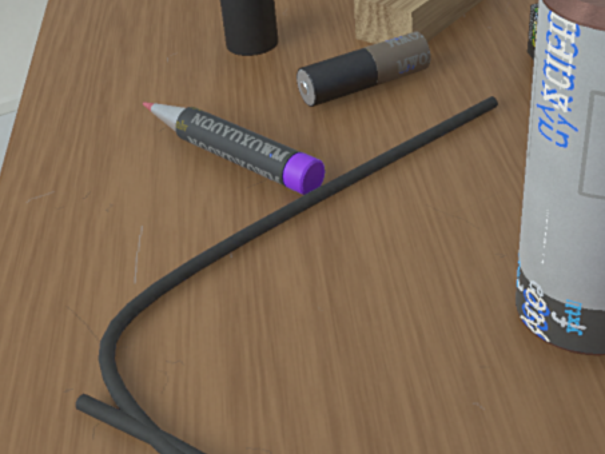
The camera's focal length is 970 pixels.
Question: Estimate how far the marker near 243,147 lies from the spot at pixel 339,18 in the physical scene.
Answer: about 16.9 cm

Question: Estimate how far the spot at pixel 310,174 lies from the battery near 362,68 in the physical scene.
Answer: about 9.1 cm

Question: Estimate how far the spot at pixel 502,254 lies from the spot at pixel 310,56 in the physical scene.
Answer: about 20.0 cm

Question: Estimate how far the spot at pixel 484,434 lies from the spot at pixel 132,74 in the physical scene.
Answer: about 31.4 cm

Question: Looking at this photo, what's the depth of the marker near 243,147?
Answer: about 44.9 cm

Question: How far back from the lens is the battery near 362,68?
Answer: about 49.7 cm

